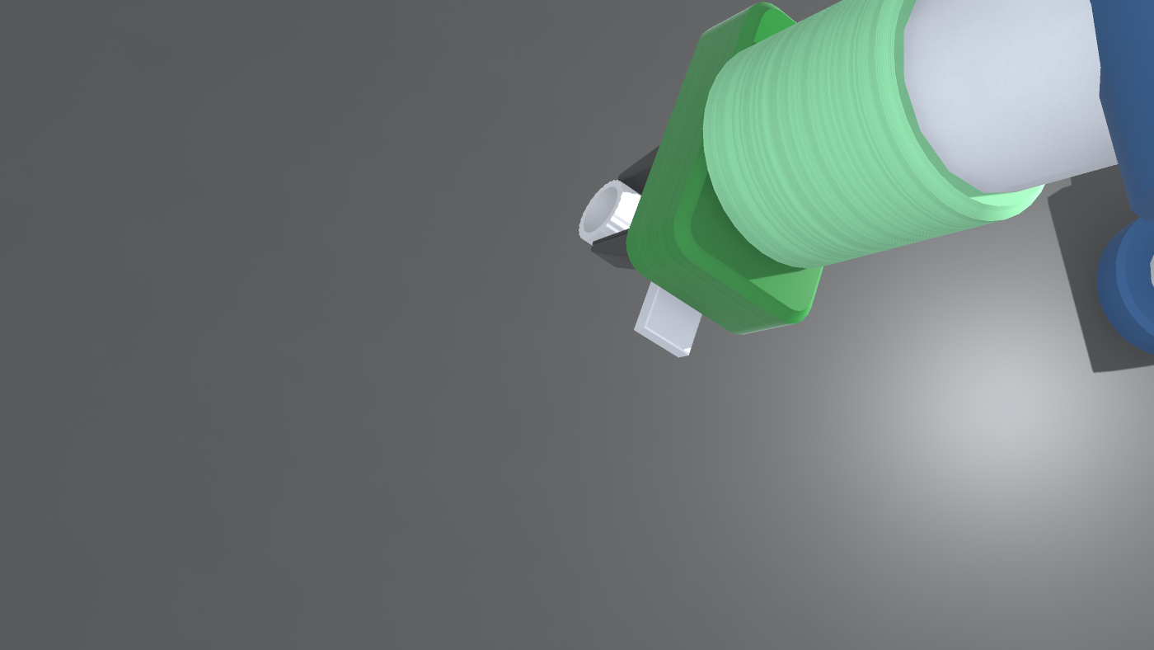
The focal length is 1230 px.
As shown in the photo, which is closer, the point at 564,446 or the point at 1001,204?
the point at 1001,204

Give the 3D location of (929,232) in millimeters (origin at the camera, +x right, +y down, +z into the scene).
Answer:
(88, -23, 306)

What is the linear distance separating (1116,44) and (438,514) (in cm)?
56.8

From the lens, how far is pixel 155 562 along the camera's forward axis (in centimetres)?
73.1

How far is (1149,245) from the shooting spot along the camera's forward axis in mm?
755

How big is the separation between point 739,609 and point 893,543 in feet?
0.337

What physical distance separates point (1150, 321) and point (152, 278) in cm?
61.6

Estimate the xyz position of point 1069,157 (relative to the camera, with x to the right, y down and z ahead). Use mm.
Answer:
(108, -36, 268)

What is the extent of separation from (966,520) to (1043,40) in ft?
1.800

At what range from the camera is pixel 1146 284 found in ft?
2.459

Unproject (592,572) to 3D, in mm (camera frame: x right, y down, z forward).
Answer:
(9, 149, 737)

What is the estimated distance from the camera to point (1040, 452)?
0.761 meters

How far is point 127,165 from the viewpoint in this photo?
78.4 centimetres

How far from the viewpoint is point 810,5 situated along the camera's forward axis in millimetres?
821

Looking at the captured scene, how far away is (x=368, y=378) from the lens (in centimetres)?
75.9

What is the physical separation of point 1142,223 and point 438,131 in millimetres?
446

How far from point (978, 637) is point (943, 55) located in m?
0.549

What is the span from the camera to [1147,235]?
75.6cm

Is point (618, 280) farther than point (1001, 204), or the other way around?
point (618, 280)

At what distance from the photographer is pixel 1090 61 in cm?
24.5
